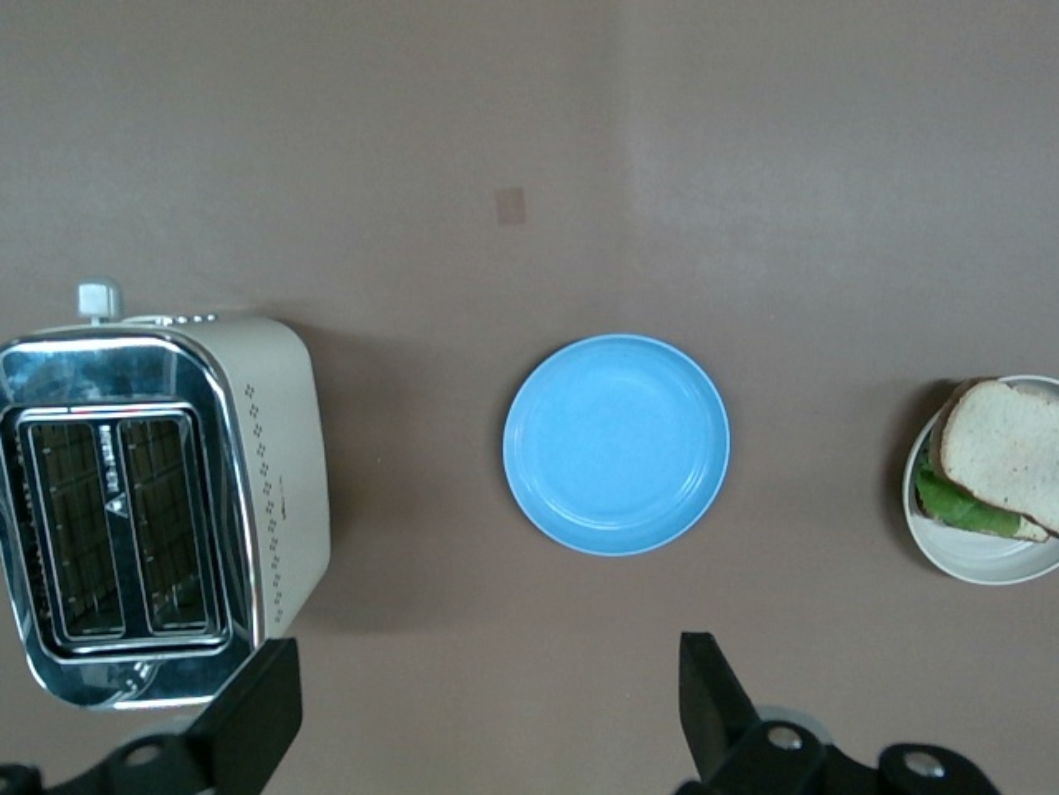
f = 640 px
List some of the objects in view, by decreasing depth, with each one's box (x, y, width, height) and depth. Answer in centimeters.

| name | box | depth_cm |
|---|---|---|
| white plate | [902, 374, 157, 211] | 60.5 |
| blue plate | [503, 335, 227, 220] | 57.5 |
| sandwich | [915, 379, 144, 163] | 57.0 |
| silver toaster | [0, 280, 329, 429] | 41.6 |

